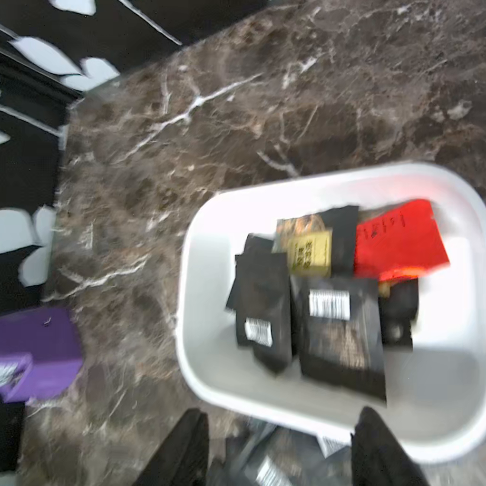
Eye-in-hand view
Estimate the orange-red sachet's real width, not how big it looks in the image.
0.061 meters
